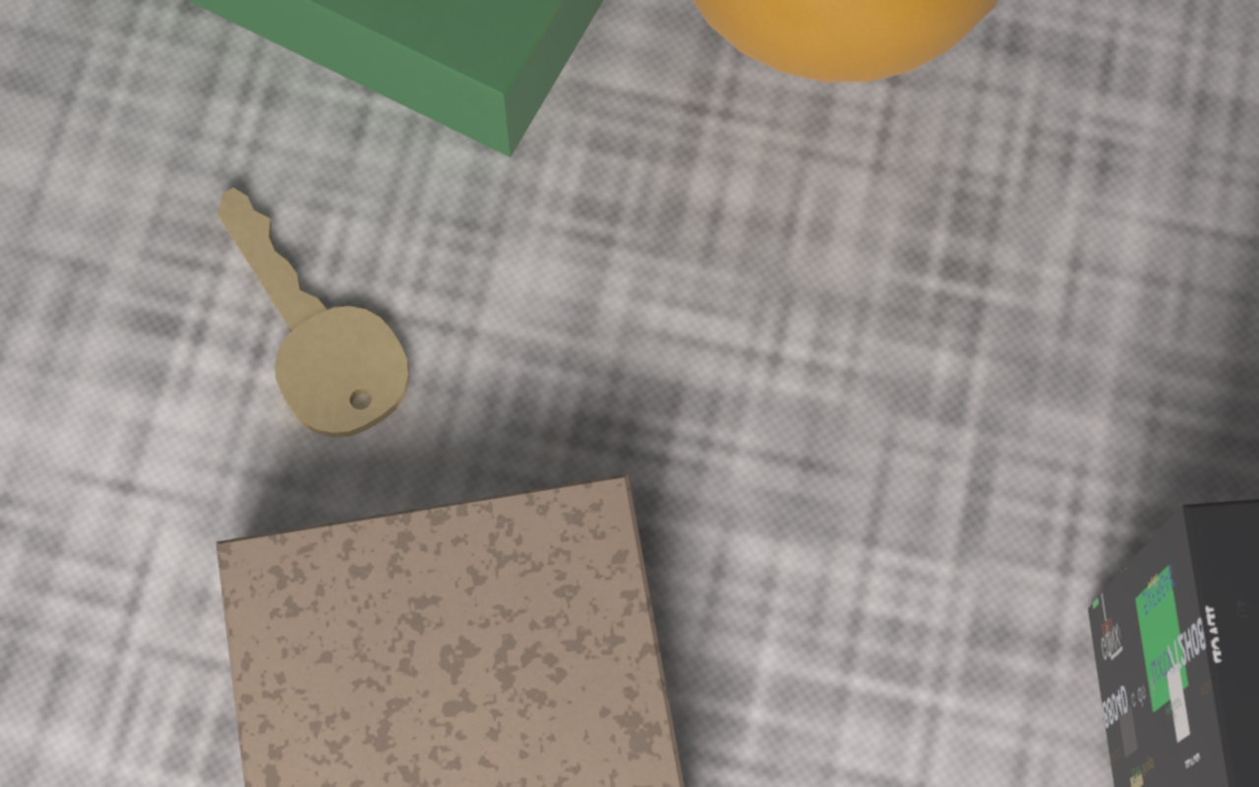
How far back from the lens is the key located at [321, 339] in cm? 40.8 cm
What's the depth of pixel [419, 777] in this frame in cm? 36.5 cm
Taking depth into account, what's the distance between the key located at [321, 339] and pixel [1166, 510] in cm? 15.7 cm
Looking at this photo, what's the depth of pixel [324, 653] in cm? 37.1 cm
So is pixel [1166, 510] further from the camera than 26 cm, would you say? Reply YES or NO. YES
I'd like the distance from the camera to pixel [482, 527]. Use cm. 37.8 cm
